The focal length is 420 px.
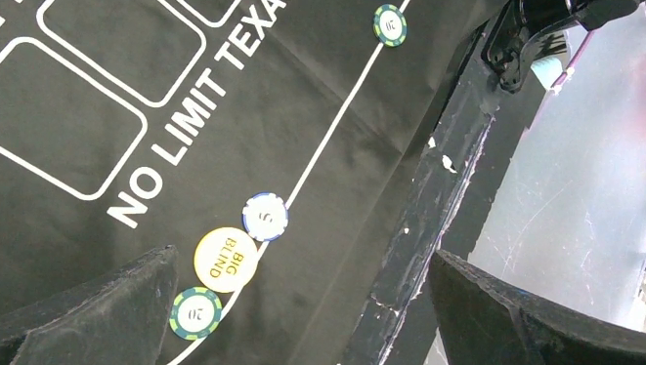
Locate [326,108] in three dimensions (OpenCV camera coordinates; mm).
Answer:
(3, -65, 379)

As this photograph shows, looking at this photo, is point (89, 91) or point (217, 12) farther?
point (217, 12)

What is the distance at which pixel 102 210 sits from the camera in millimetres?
281

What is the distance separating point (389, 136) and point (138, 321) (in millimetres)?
335

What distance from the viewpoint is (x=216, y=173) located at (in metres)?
0.32

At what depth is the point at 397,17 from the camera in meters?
0.42

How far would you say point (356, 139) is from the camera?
39.5 cm

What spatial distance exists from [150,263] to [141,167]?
0.19 meters

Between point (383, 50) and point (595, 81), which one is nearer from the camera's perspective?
point (383, 50)

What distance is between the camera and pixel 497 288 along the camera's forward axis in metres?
0.10

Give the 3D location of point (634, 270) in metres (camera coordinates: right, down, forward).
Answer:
(0.498, 0.142, 0.679)

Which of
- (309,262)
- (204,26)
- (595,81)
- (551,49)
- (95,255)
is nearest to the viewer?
(95,255)

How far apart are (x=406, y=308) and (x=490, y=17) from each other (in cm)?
34.1

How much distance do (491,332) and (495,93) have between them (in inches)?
17.93

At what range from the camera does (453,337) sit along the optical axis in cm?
12.3

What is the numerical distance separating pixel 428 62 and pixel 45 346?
1.421 ft

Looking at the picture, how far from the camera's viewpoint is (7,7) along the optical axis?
25.8 centimetres

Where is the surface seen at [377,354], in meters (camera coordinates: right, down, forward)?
(0.053, 0.168, 0.403)

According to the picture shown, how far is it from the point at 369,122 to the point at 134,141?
0.21 meters

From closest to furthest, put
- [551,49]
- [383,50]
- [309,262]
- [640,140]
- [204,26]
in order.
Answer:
[204,26], [309,262], [383,50], [551,49], [640,140]

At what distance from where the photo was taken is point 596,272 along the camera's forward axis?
2.024ft

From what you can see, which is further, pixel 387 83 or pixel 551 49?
pixel 551 49

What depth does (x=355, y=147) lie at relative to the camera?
394 mm
